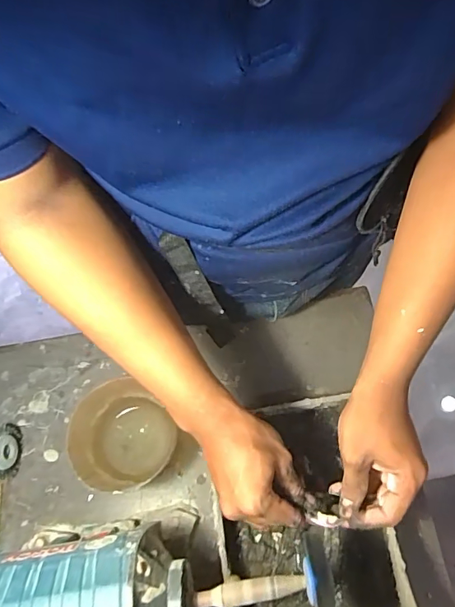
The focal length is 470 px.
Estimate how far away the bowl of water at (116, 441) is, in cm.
55.3
